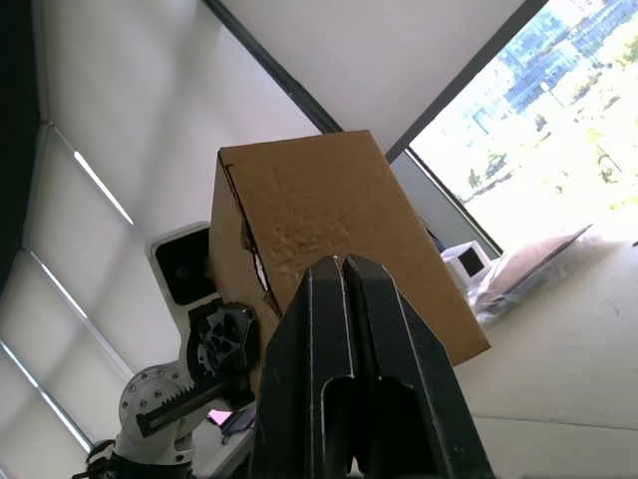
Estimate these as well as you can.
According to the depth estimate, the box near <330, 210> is 13.0 cm from the camera.
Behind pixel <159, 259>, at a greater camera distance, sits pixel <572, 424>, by 8.1 cm.
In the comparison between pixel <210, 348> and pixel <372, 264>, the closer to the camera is pixel <372, 264>.
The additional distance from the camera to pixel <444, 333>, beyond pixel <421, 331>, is 5.0 cm.
